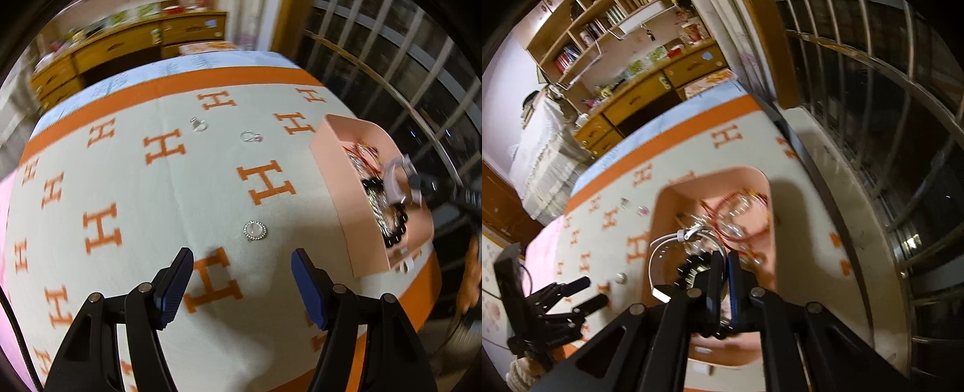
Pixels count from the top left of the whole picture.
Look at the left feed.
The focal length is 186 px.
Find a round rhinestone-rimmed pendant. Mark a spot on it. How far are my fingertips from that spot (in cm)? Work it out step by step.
Where the fingertips would meet: at (239, 253), depth: about 13.1 cm
Round rhinestone-rimmed pendant: at (255, 230), depth: about 16.4 cm
Ahead = object depth - fingertip depth = 16.4 - 13.1 = 3.3 cm
Right of the fingertips: about 1.4 cm
Down from the fingertips: about -1.2 cm
Straight-line distance = sqrt(ahead^2 + right^2 + down^2) = sqrt(3.3^2 + 1.4^2 + (-1.2)^2) = 3.8 cm
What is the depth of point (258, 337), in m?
0.125
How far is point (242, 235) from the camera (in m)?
0.162
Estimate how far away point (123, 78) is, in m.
0.268
